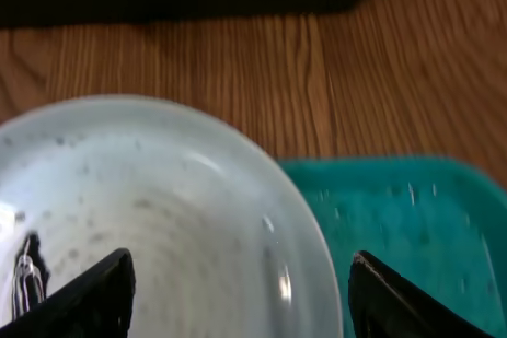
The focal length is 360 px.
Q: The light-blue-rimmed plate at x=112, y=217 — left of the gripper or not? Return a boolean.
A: true
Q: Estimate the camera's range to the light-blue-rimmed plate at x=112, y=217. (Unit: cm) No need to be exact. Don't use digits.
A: seventeen centimetres
